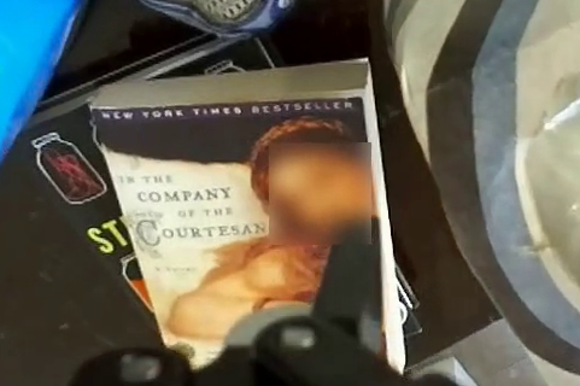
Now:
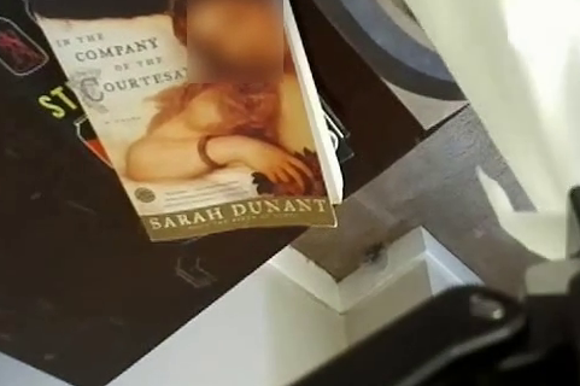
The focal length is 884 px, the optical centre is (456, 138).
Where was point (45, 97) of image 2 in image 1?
[95, 229]
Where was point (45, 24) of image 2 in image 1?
[110, 157]
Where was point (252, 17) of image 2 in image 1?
[340, 178]
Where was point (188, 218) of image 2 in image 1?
hidden
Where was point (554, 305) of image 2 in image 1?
on the gripper
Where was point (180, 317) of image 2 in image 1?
out of view
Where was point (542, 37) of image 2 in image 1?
out of view
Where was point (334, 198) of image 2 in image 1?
hidden
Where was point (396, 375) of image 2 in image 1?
on the gripper
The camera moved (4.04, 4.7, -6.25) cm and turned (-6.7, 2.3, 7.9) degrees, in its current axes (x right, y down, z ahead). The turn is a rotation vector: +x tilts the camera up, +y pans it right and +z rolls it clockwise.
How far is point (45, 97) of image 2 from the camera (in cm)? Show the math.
Match in image 1: (95, 229)
Lens distortion: small
Corrected for the turn = (95, 229) rotated by (6.7, -2.3, -7.9) degrees = (65, 178)
Disparity in y = 178 - 97 = 81 px
Pixels from centre = 178 - 138 = 40 px
Depth = (focal length · move down - pixels from centre · move ahead) / disparity = (884 · 4.7 - 40 · (-6.25)) / 81 = (4154.8 - (-250)) / 81 = 4404.8 / 81 = 54.4 cm
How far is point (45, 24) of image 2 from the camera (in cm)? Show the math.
Match in image 1: (110, 157)
Lens distortion: small
Corrected for the turn = (110, 157) rotated by (6.7, -2.3, -7.9) degrees = (67, 104)
Disparity in y = 104 - 24 = 80 px
Pixels from centre = 104 - 138 = -34 px
Depth = (focal length · move down - pixels from centre · move ahead) / disparity = (884 · 4.7 - (-34) · (-6.25)) / 80 = (4154.8 - 212.5) / 80 = 3942.3 / 80 = 49.3 cm
